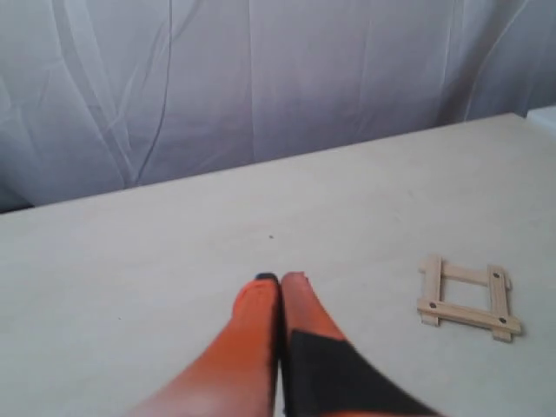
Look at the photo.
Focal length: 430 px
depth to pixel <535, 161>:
32.7 inches
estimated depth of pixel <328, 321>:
3.5 inches
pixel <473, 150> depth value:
33.7 inches
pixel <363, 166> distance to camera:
31.1 inches
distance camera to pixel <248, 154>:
35.8 inches
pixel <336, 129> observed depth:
37.8 inches
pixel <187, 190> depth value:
27.5 inches
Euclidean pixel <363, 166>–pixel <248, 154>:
10.0 inches
